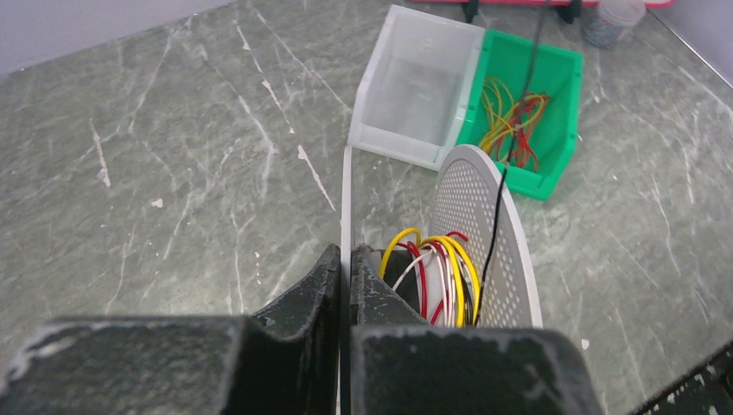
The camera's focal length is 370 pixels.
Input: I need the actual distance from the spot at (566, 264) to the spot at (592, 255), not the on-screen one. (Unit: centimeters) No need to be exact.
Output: About 4 centimeters, straight-line.
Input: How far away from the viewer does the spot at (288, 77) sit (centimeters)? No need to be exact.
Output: Roughly 51 centimeters.
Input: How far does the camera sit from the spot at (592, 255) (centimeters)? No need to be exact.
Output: Looks like 44 centimeters.
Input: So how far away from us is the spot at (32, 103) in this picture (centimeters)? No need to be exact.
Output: The camera is 48 centimeters from the spot at (32, 103).
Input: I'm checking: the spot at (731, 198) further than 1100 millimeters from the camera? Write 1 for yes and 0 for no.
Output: 0
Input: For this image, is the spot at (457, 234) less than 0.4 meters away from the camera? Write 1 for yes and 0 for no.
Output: 1
